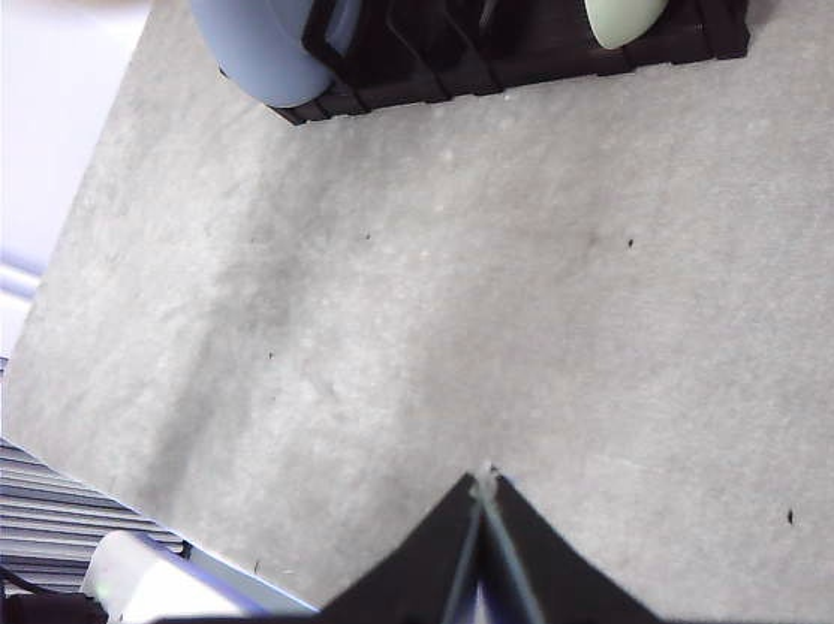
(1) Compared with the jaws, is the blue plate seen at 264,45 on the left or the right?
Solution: left
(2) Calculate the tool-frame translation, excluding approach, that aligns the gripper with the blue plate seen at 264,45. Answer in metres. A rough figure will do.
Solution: 0.16 metres to the left; 0.10 metres up
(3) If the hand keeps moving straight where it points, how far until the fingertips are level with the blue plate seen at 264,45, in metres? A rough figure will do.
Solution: 0.40 metres
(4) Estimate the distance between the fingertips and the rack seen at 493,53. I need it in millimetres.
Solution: 406 millimetres
